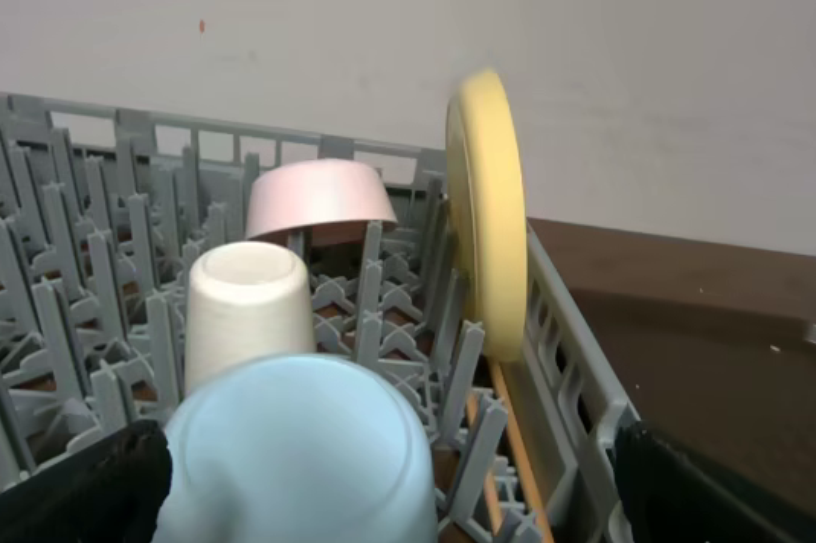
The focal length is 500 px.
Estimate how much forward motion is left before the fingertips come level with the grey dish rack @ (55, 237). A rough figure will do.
24 cm in the pointing direction.
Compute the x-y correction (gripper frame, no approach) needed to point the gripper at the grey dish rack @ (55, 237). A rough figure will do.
It's 23 cm to the left and 5 cm down in the gripper's frame.
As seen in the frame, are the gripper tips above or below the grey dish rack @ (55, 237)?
In the frame, the gripper tips are below the grey dish rack @ (55, 237).
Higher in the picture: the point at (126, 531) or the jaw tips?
In the picture, the jaw tips appear higher than the point at (126, 531).
